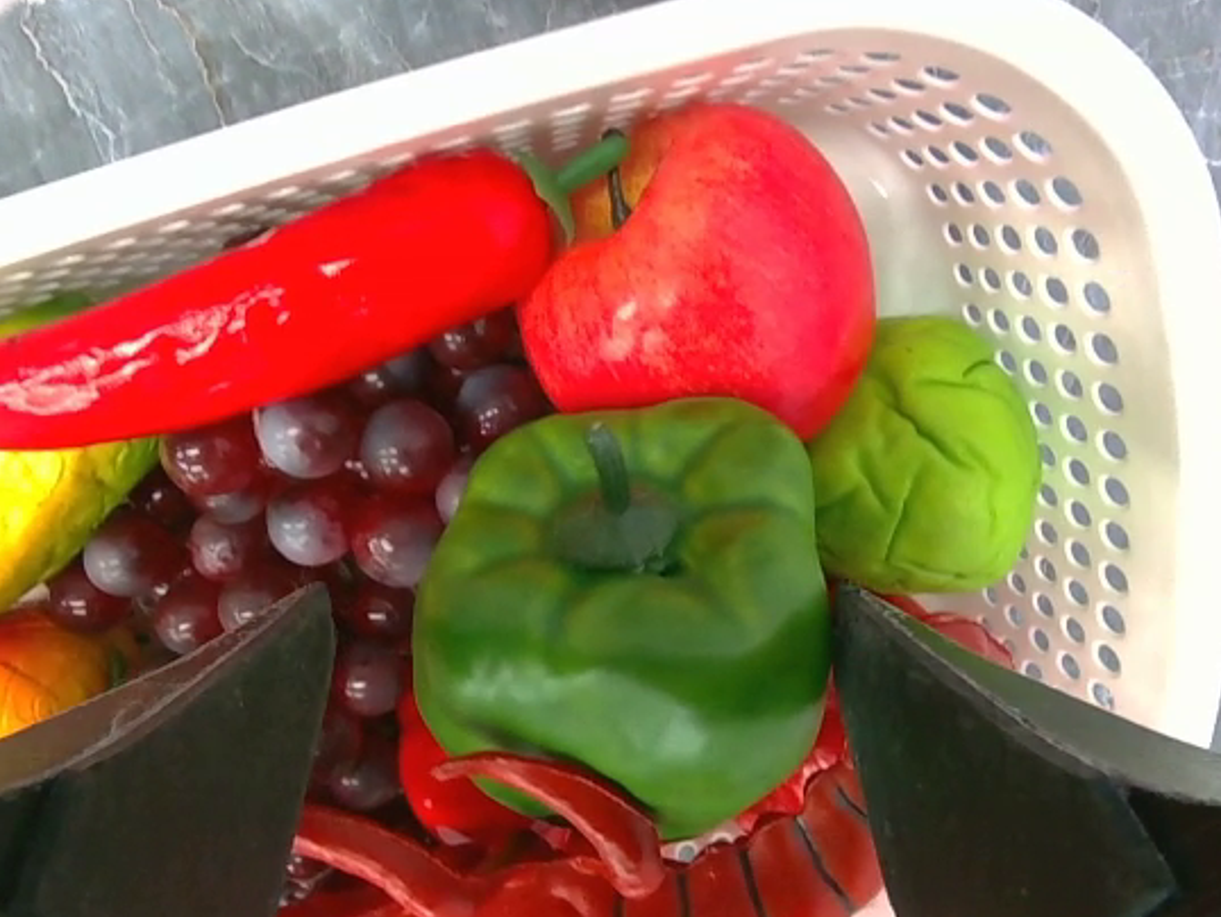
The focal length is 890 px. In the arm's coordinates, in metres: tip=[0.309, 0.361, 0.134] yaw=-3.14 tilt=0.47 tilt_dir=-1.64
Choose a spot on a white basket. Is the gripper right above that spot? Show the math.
White basket: pixel (1026, 171)
Spot straight below the gripper: (578, 613)
Offset right in the image ≈ 0.092 m
Offset up in the image ≈ 0.067 m
Image right, in the arm's axes = (cos(yaw), sin(yaw)) = (cos(-3.14), sin(-3.14)) = (-1.000, -0.002)
Image up, in the arm's axes = (-sin(yaw), cos(yaw)) = (0.002, -1.000)
Move = offset right * image right + offset up * image up = 0.092 * (-1.000, -0.002) + 0.067 * (0.002, -1.000) = (-0.092, -0.067) m
Goal = tip + move = (0.309, 0.361) + (-0.092, -0.067) = (0.217, 0.294) m
Distance to move = sqrt((-0.092)^2 + (-0.067)^2) = 0.114 m
Lined up (within 0.02 m)? 0.114 >= 0.02, so no
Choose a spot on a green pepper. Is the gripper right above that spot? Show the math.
Green pepper: pixel (622, 611)
Spot straight below the gripper: (578, 613)
Offset right in the image ≈ 0.007 m
Offset up in the image ≈ 0.006 m
Image right, in the arm's axes = (cos(yaw), sin(yaw)) = (cos(-3.14), sin(-3.14)) = (-1.000, -0.002)
Image up, in the arm's axes = (-sin(yaw), cos(yaw)) = (0.002, -1.000)
Move = offset right * image right + offset up * image up = 0.007 * (-1.000, -0.002) + 0.006 * (0.002, -1.000) = (-0.007, -0.006) m
Goal = tip + move = (0.309, 0.361) + (-0.007, -0.006) = (0.302, 0.355) m
Distance to move = sqrt((-0.007)^2 + (-0.006)^2) = 0.009 m
Lined up (within 0.02 m)? 0.009 < 0.02, so yes
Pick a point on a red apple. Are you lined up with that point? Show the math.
Red apple: pixel (727, 289)
Spot straight below the gripper: (578, 613)
Offset right in the image ≈ 0.030 m
Offset up in the image ≈ 0.047 m
Image right, in the arm's axes = (cos(yaw), sin(yaw)) = (cos(-3.14), sin(-3.14)) = (-1.000, -0.002)
Image up, in the arm's axes = (-sin(yaw), cos(yaw)) = (0.002, -1.000)
Move = offset right * image right + offset up * image up = 0.030 * (-1.000, -0.002) + 0.047 * (0.002, -1.000) = (-0.030, -0.047) m
Goal = tip + move = (0.309, 0.361) + (-0.030, -0.047) = (0.279, 0.314) m
Distance to move = sqrt((-0.030)^2 + (-0.047)^2) = 0.056 m
Lined up (within 0.02 m)? 0.056 >= 0.02, so no
